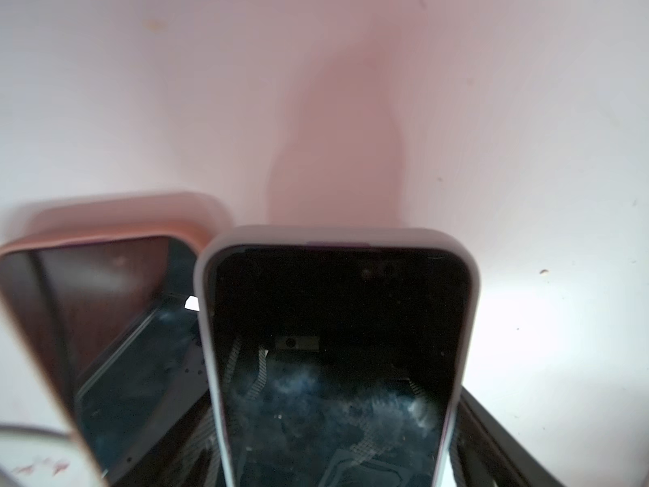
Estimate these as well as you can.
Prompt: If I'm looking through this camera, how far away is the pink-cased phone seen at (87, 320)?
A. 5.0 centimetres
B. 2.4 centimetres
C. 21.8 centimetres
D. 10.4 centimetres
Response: D

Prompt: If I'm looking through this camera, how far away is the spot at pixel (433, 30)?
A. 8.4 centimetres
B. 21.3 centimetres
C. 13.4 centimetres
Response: A

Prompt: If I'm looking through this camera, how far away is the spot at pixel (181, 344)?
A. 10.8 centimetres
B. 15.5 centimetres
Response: A

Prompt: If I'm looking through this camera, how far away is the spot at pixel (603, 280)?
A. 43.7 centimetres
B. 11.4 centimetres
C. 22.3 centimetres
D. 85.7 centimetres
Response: B

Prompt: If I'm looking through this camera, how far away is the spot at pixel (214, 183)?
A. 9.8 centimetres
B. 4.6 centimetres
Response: A

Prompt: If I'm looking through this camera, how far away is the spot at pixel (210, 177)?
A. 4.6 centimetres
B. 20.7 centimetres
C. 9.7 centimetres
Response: C

